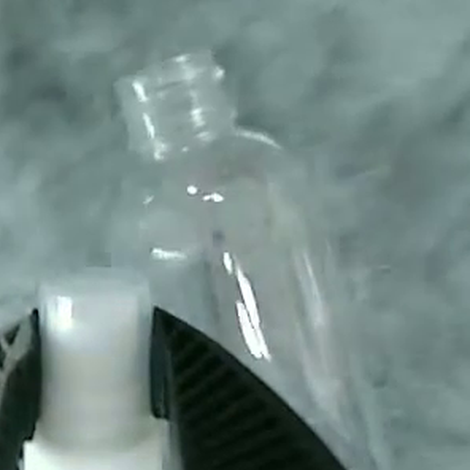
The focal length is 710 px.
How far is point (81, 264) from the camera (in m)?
0.153
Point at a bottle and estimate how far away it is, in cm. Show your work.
Position in the image: (223, 235)
Opposite edges: (121, 108), (378, 429)
Apparent span = √((378 - 121)² + (429 - 108)²) = 411 px
Actual span ≈ 9.2 cm
Depth = focal length · actual span / apparent span = 710 · 9.2 / 411 = 15.9 cm
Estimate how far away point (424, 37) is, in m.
0.135
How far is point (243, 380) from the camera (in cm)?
11.2
